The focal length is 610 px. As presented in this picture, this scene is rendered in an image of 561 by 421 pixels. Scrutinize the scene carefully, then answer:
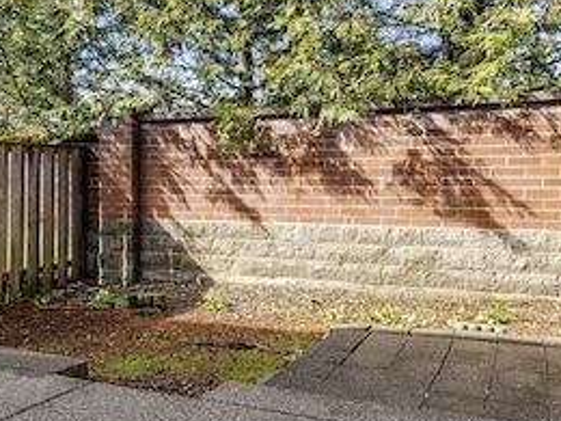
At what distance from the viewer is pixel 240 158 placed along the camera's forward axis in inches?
279

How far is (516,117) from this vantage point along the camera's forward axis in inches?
240

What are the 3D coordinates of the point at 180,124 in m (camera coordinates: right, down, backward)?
(-1.26, -1.07, -7.35)

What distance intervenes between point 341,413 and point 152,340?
8.61 feet

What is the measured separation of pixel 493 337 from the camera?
184 inches

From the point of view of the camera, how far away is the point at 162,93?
7879 millimetres

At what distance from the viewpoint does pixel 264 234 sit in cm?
699

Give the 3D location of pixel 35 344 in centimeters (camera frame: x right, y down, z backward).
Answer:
(-203, 110, -491)

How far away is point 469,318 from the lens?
563 centimetres

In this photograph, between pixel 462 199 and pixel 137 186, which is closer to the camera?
pixel 462 199

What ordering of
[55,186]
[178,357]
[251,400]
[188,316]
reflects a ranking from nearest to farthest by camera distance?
[251,400] < [178,357] < [188,316] < [55,186]

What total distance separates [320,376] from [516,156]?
3563mm

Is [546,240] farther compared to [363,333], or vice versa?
[546,240]

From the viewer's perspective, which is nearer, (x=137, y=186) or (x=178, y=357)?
(x=178, y=357)

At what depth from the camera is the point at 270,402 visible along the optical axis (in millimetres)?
2942

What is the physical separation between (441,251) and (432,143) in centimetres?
112

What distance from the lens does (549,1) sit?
6049 mm

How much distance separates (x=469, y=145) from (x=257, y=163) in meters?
2.30

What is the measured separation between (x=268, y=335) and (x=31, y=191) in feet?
11.0

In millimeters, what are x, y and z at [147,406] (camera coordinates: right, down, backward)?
(-620, 900, -2790)

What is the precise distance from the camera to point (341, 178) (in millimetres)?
6687

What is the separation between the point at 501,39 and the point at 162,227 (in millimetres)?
4273

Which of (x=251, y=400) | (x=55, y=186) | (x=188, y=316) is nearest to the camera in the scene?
(x=251, y=400)
